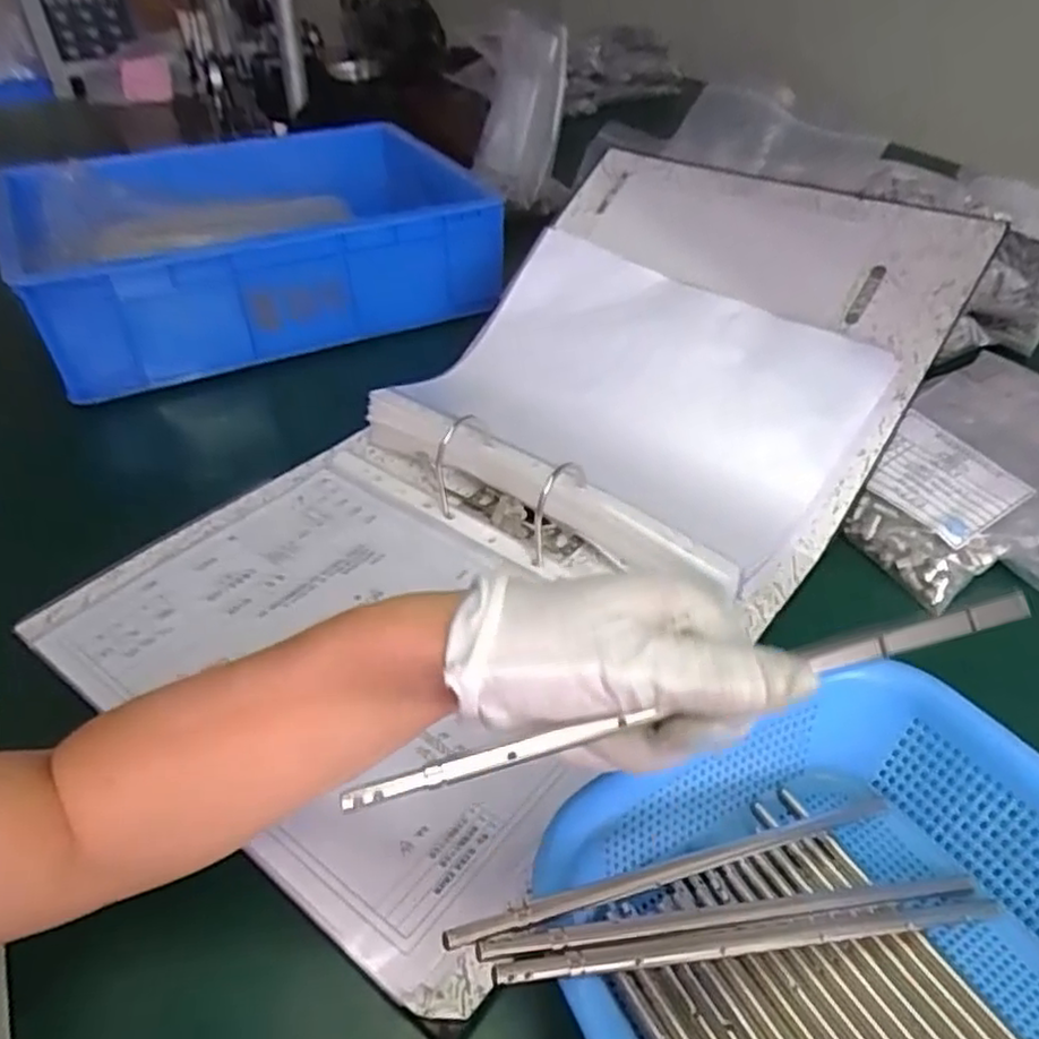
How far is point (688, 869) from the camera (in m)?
0.287
